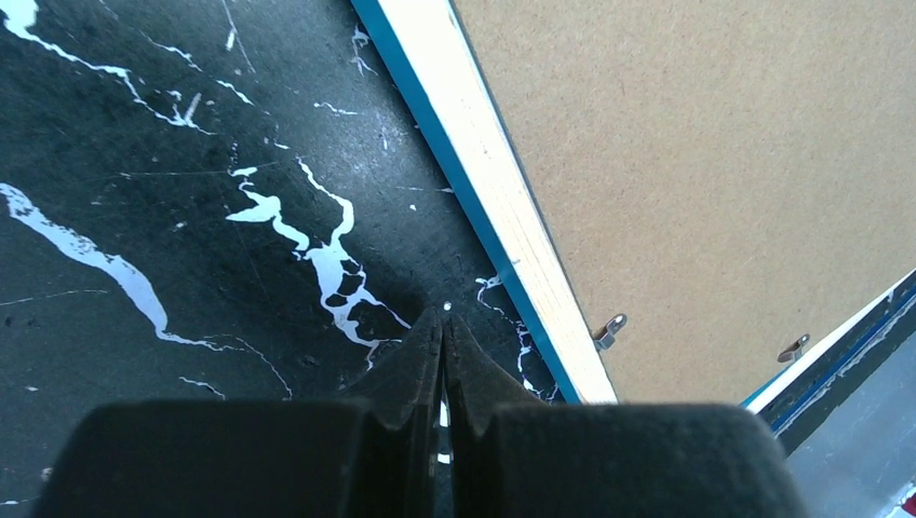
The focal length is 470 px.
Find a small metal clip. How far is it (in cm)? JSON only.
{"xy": [615, 324], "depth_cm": 18.6}
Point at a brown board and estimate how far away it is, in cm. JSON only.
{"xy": [711, 118], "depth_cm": 16.2}
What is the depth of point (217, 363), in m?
0.135
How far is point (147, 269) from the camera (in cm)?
11.7
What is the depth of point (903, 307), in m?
0.348
